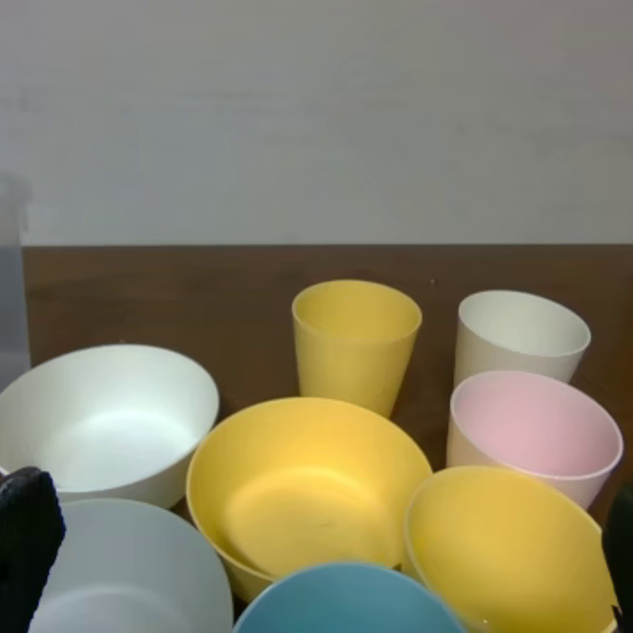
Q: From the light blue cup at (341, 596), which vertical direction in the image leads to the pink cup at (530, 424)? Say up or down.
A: up
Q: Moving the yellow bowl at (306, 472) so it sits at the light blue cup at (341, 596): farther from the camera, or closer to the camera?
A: closer
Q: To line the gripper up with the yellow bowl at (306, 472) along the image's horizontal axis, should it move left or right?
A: left
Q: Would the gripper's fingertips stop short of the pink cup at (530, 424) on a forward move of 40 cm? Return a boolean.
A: false
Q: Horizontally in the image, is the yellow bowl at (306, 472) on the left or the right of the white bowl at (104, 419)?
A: right
